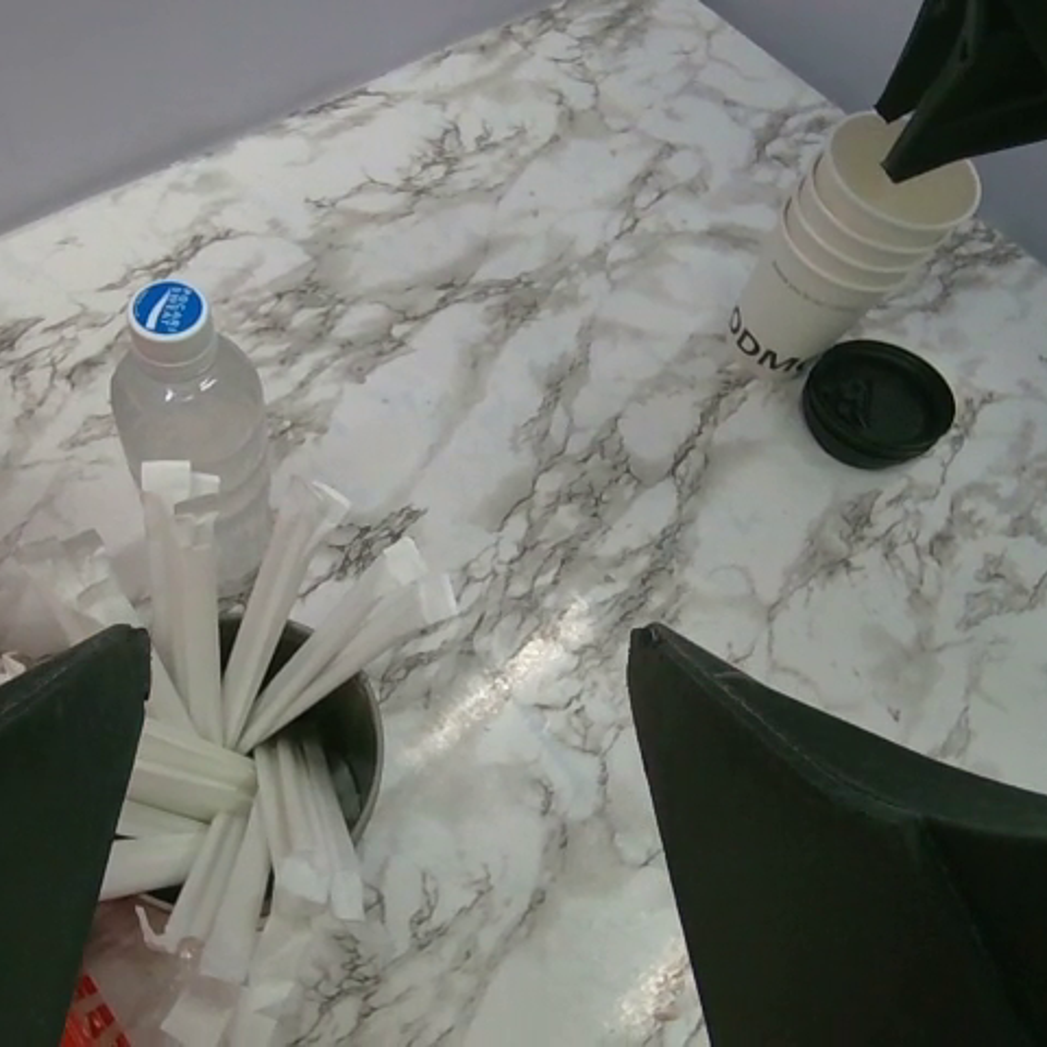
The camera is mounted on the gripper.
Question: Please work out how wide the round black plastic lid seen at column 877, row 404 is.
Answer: about 9.0 cm

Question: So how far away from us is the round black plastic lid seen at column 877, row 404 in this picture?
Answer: about 57.3 cm

